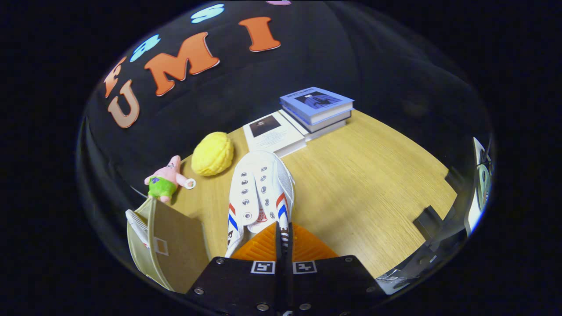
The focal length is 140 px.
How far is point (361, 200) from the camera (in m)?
0.24
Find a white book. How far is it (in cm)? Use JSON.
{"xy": [272, 134], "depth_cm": 44.0}
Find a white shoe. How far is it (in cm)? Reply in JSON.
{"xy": [262, 185], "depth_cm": 15.2}
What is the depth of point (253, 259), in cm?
7.6
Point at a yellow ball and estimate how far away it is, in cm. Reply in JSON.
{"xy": [213, 152], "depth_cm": 37.1}
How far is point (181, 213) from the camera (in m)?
0.23
